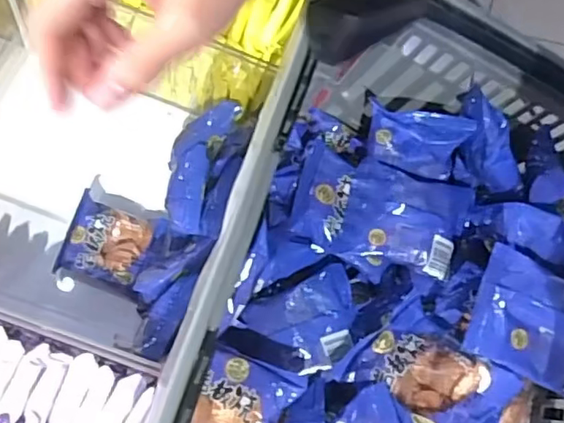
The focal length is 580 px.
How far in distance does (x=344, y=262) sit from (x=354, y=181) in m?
0.070

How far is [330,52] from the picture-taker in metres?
0.298

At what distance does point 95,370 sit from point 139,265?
0.511 ft

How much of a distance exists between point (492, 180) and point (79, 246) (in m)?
0.394

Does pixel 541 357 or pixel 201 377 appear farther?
pixel 541 357

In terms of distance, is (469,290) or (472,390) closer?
(472,390)

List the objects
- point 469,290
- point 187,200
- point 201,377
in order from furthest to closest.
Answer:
point 187,200
point 469,290
point 201,377

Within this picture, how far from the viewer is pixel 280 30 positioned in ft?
1.787

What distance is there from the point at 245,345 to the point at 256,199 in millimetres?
145

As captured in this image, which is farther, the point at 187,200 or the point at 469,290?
the point at 187,200

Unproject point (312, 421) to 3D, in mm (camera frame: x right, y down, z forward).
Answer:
(21, 147, 407)

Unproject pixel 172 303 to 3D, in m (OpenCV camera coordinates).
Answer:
(-0.101, 0.084, 0.537)

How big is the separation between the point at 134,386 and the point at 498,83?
0.385 metres

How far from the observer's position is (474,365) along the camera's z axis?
417mm

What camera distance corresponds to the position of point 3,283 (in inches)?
23.61

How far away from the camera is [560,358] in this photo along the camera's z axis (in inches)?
16.09

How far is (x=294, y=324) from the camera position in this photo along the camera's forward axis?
45.9cm

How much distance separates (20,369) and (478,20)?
44.1 centimetres

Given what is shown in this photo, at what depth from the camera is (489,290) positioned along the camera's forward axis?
1.383ft

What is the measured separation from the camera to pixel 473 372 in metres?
0.413

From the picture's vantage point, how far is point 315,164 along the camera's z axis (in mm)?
510

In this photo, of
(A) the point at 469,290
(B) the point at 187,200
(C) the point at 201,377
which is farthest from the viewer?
(B) the point at 187,200

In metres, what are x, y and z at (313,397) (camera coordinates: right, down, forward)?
(0.023, 0.135, 0.424)
